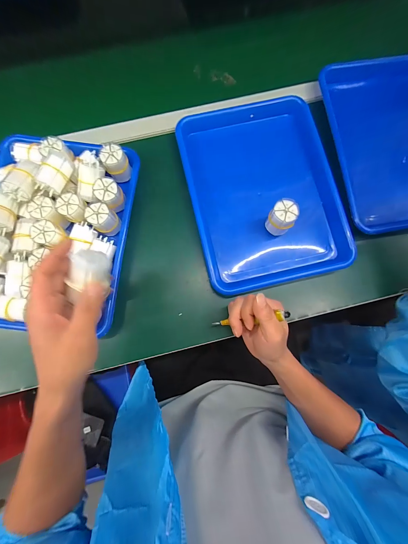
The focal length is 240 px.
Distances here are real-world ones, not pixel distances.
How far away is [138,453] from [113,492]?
0.206 feet

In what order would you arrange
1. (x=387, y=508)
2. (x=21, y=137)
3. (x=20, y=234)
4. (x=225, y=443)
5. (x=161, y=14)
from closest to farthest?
(x=387, y=508) → (x=225, y=443) → (x=20, y=234) → (x=21, y=137) → (x=161, y=14)

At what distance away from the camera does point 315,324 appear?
2.729 ft

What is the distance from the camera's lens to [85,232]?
0.391 m

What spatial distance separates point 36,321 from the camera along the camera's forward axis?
0.222 metres

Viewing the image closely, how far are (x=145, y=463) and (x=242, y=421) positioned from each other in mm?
158

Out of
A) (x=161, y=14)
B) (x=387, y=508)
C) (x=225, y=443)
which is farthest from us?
(x=161, y=14)

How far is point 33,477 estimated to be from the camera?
0.252 m

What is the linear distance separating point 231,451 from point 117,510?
14.1 centimetres

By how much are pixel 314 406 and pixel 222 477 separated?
0.177 metres

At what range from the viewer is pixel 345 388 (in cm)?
71.3

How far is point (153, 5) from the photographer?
0.565 meters

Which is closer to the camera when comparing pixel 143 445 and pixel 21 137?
pixel 143 445

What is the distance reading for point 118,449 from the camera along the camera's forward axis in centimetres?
35.1

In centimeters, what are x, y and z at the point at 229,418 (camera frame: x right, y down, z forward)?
(4.3, 24.7, 40.2)

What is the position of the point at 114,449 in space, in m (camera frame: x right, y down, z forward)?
(-0.133, 0.265, 0.354)

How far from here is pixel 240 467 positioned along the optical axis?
27.7 centimetres

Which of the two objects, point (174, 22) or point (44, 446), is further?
point (174, 22)

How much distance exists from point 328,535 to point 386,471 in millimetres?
149

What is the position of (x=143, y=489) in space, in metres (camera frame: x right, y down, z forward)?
(-0.070, 0.251, 0.275)

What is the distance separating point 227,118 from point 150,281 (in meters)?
0.335

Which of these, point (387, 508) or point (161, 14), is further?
point (161, 14)

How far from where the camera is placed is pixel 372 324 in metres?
0.622
